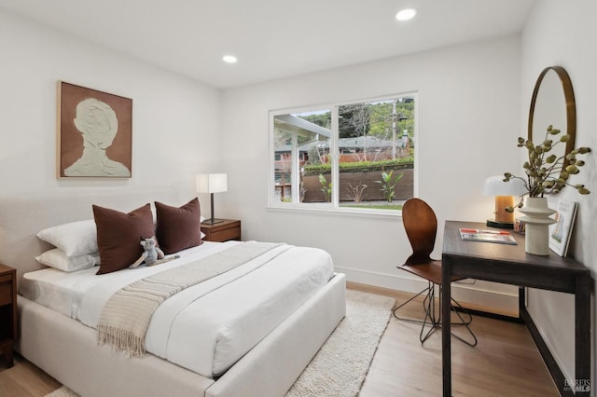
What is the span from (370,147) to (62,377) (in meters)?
3.32

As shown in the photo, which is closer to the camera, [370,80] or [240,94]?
[370,80]

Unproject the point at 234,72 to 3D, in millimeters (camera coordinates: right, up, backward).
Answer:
(-786, 1555, -3646)

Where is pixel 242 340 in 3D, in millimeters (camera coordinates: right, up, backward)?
(-272, -698, -1454)

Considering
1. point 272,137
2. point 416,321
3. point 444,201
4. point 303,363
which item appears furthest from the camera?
point 272,137

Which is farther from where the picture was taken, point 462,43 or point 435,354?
point 462,43

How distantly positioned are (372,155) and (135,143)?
2664mm

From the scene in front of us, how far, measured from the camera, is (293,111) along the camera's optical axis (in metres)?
3.88

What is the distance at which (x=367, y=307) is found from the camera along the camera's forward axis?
2.86m

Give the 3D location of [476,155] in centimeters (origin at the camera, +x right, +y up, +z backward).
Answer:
(173, 42, -289)

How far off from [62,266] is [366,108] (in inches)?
128

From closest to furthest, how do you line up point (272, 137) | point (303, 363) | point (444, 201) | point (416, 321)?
point (303, 363) → point (416, 321) → point (444, 201) → point (272, 137)

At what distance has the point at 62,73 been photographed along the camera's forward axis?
260 centimetres

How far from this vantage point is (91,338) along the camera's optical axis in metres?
1.66

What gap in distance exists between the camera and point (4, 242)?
2.19 m

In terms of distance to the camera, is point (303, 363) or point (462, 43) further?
point (462, 43)

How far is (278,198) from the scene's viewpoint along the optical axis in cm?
410

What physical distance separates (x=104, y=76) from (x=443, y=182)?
3.55 m

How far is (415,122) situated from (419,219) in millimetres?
1114

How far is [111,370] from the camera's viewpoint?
1553 millimetres

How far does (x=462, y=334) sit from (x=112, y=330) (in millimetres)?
2474

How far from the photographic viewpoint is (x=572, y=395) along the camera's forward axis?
60.2 inches

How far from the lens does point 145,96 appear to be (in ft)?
10.9
